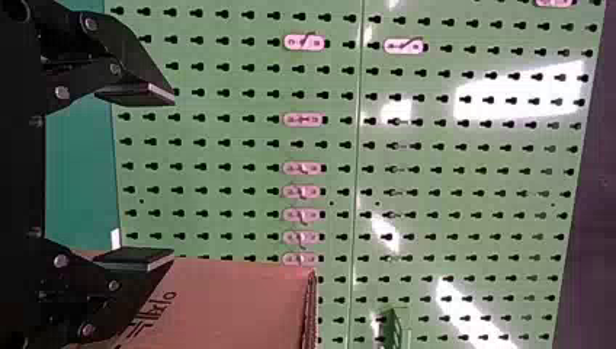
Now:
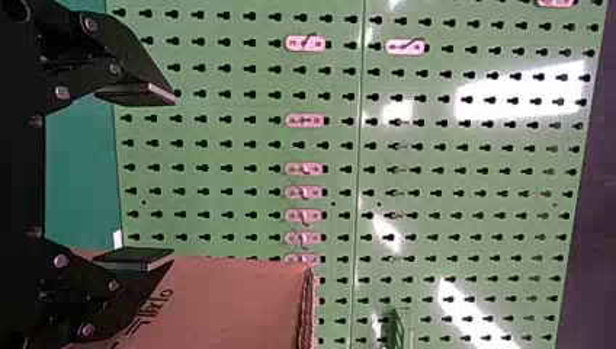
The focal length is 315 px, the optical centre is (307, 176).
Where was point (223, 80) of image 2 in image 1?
[221, 79]
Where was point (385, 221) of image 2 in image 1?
[384, 221]
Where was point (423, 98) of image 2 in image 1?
[422, 97]
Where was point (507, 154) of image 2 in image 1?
[506, 154]
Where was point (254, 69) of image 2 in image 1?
[253, 67]
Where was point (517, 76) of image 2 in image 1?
[516, 76]
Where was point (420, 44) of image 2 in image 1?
[419, 43]
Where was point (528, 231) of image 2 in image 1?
[525, 231]
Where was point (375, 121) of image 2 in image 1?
[374, 120]
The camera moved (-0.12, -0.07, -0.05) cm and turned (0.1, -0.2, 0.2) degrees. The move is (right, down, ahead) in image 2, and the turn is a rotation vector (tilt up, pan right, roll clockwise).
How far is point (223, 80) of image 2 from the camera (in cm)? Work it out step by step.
Match in image 1: (221, 79)
Lens distortion: small
With the camera's turn undone = (221, 79) rotated by (-0.1, 0.2, -0.2) degrees = (222, 80)
Shift in x = 222 - 223 = -1 px, too small to triangulate
Estimated depth ~ 63.0 cm
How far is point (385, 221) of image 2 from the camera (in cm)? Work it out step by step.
Match in image 1: (384, 221)
Lens distortion: small
With the camera's turn undone = (384, 221) rotated by (-0.1, 0.2, -0.2) degrees = (385, 221)
Shift in x = 385 - 385 = 0 px, too small to triangulate
Estimated depth ~ 69.3 cm
